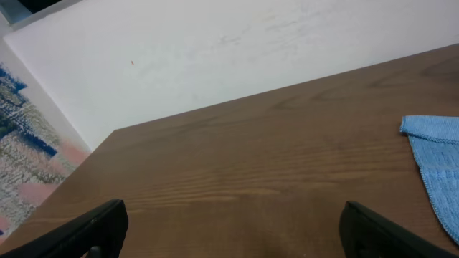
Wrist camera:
(1) Estimate how much forward motion is left before the fingertips draw even with the blue cloth at pixel column 431, row 130.
A: 138 mm
B: 210 mm
Solution: B
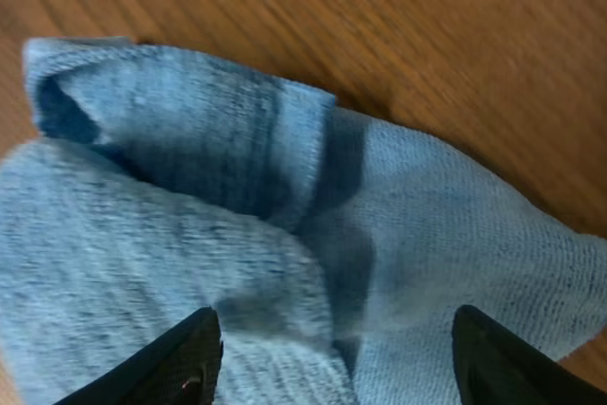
(2) Estimate how much forward motion is left before the fingertips draw even with the blue cloth at pixel column 220, row 156.
A: 16 mm
B: 28 mm
C: 47 mm
Solution: C
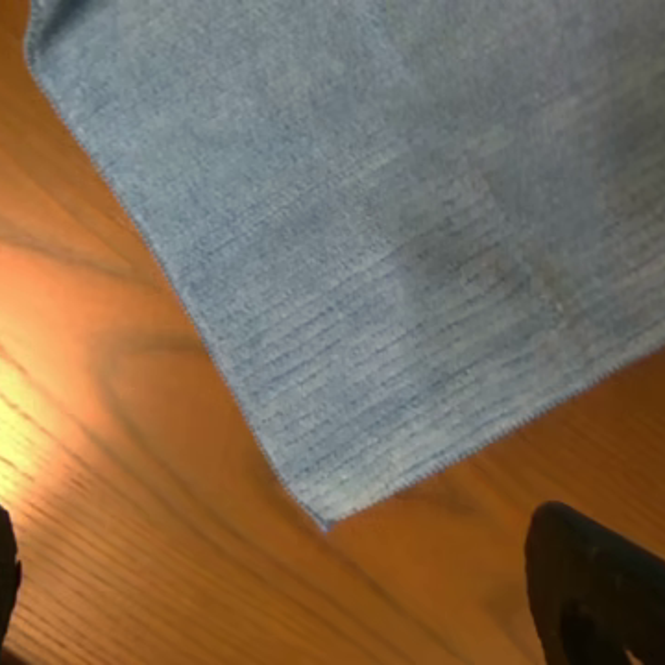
(3) Estimate how much forward motion is left before the fingertips draw even with the blue cloth at pixel column 459, row 193.
A: 346 mm
B: 210 mm
Solution: B
